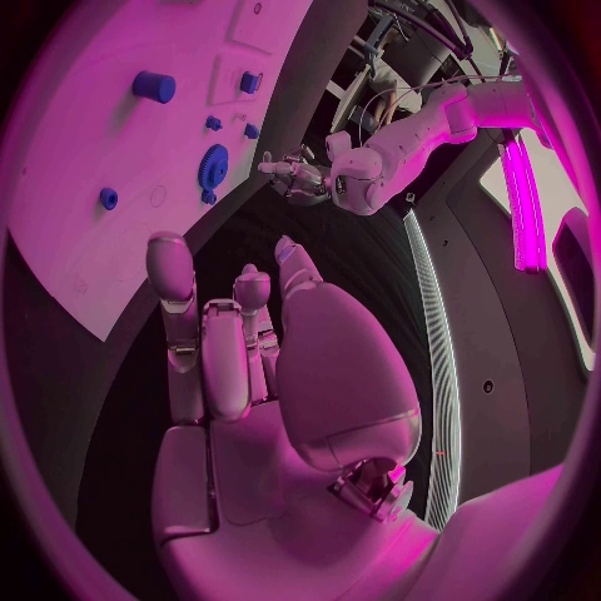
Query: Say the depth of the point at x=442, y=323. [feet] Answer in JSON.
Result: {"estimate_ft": 4}
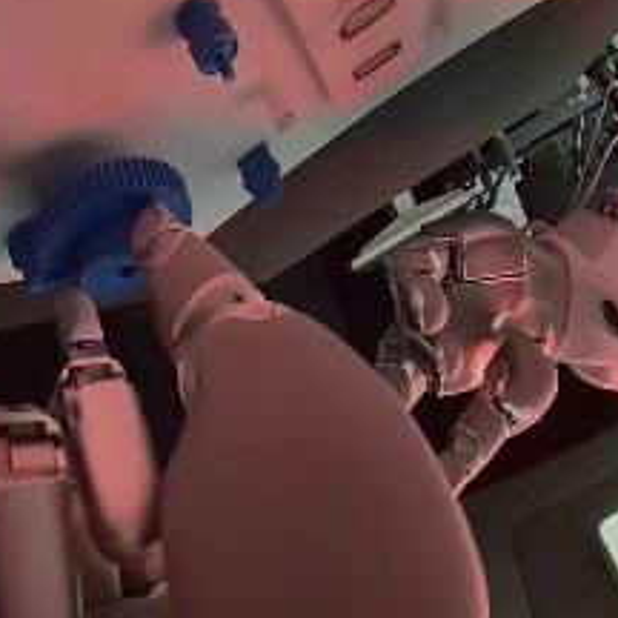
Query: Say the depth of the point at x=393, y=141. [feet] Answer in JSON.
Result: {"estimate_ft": 1}
